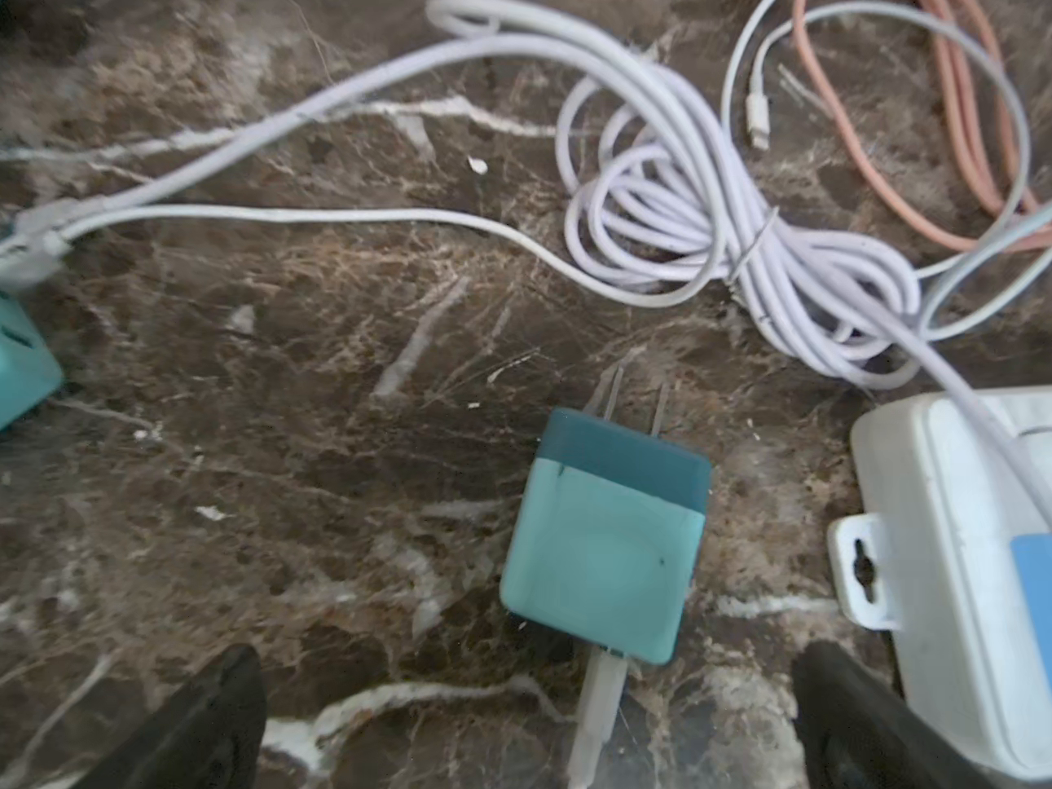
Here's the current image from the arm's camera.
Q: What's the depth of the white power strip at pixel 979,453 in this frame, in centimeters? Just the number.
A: 13.0
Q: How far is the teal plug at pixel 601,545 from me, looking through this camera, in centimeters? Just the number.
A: 12.3
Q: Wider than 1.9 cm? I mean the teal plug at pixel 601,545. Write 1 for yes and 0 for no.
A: 1
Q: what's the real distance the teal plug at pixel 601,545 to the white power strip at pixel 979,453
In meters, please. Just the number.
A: 0.093
